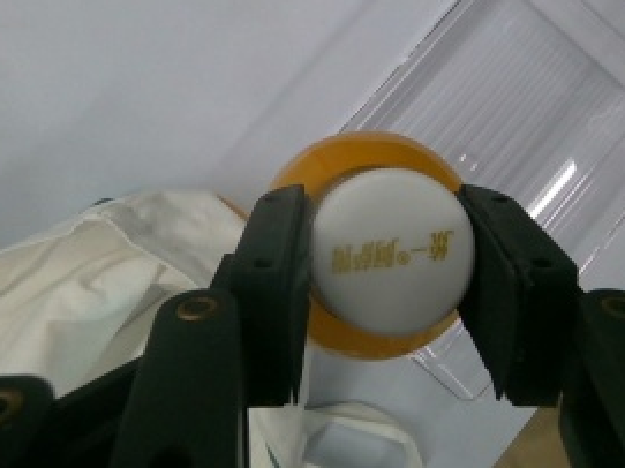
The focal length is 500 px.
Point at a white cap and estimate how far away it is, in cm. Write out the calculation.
Location: (393, 234)
Edges: (392, 169), (392, 335)
Size in pixels = 335 − 169 = 166 px
Actual size ≈ 3.0 cm
Depth = focal length × actual size / size in pixels = 500 × 3.0 / 166 = 9.0 cm
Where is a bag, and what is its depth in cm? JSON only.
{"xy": [40, 312], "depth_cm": 25.0}
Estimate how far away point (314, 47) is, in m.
0.353
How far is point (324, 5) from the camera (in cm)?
35.6
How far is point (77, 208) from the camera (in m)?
0.333
